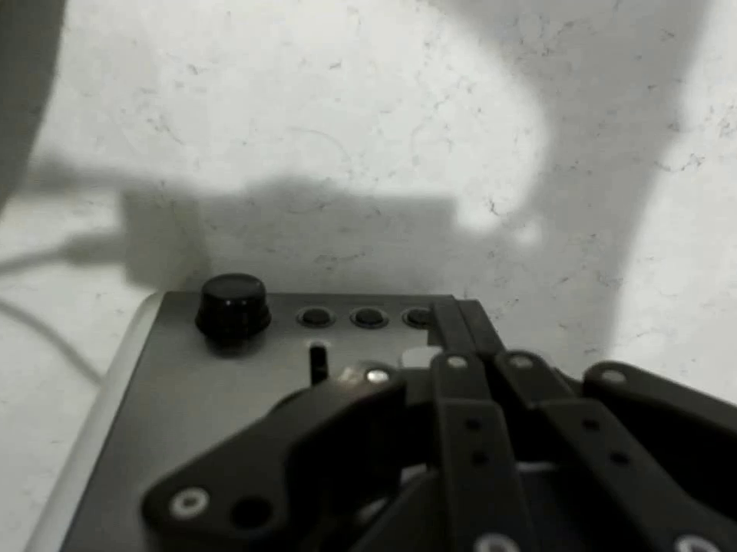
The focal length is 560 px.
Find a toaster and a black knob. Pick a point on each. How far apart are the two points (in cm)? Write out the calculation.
Toaster: pixel (185, 398), depth ≈ 18.7 cm
Black knob: pixel (231, 306), depth ≈ 21.2 cm
Offset in the image plane ≈ 3.1 cm
Depth offset = 21.2 - 18.7 = 2.5 cm
Total distance = √(offset in the image plane² + depth offset²) = √(3.1² + 2.5²) = 4.0 cm
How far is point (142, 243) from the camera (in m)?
0.259
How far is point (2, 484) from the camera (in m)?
0.317
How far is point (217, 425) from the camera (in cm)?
17.7
